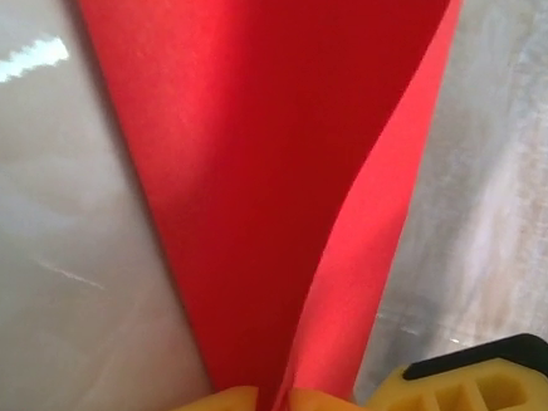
<question>Please tell me the depth of the spot at (287, 350) as seen from the camera. Give it in cm. Roughly is fine.</question>
<answer>9</answer>
<question>Camera-to-spot at (458, 219) range in cm? Roughly is fine.</question>
<answer>19</answer>
<question>Depth reading at the spot at (189, 302) in cm? Roughly is fine.</question>
<answer>8</answer>
<question>Give me the range from the camera to the spot at (456, 161). Give it in cm. Roughly is fine.</question>
<answer>18</answer>
<question>How far from the spot at (456, 161) is the spot at (235, 98) in cm? Roughly is fine.</question>
<answer>12</answer>
